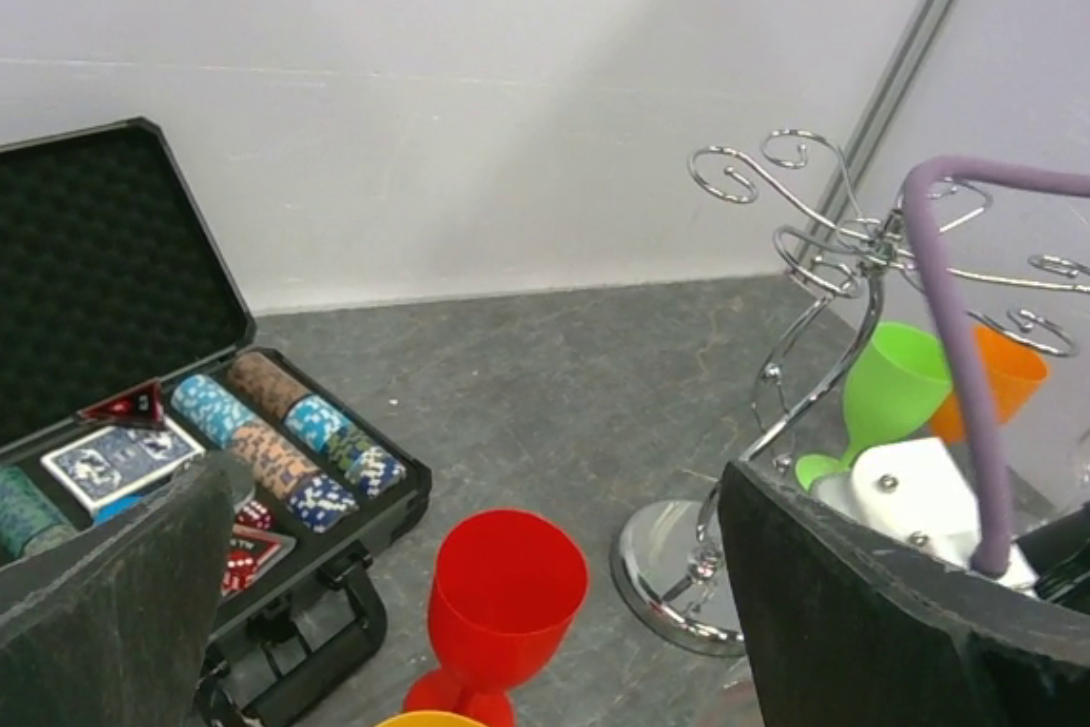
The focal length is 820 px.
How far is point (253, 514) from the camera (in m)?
0.568
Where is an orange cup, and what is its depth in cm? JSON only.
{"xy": [1014, 366], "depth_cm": 75.6}
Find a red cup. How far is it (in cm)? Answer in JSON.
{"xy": [510, 587], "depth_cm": 48.2}
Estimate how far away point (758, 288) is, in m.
1.085
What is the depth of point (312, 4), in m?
0.696
